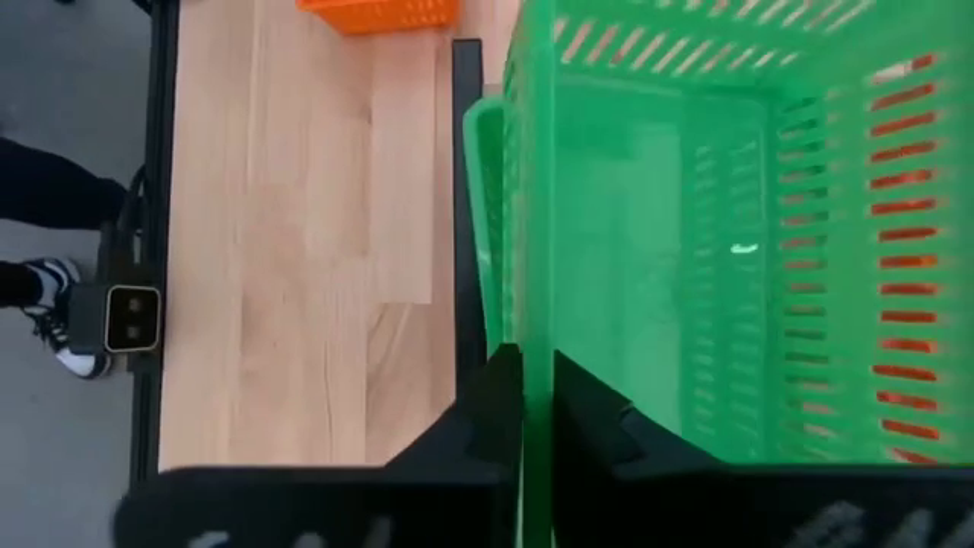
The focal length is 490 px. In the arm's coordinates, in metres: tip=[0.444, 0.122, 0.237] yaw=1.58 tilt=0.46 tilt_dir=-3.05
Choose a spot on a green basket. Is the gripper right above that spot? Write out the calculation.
Green basket: pixel (685, 229)
Where the gripper would land: (510, 337)
Offset right in the picture: about 0.069 m
Offset up in the picture: about 0.047 m
Picture right, in the arm's axes = (cos(yaw), sin(yaw)) = (cos(1.58), sin(1.58)) = (-0.009, 1.000)
Picture up, in the arm's axes = (-sin(yaw), cos(yaw)) = (-1.000, -0.009)
Move = offset right * picture right + offset up * picture up = 0.069 * (-0.009, 1.000) + 0.047 * (-1.000, -0.009) = (-0.048, 0.069) m
Goal = tip + move = (0.444, 0.122) + (-0.048, 0.069) = (0.396, 0.191) m
Distance to move = sqrt((-0.048)^2 + 0.069^2) = 0.084 m
Lined up (within 0.02 m)? 0.084 >= 0.02, so no
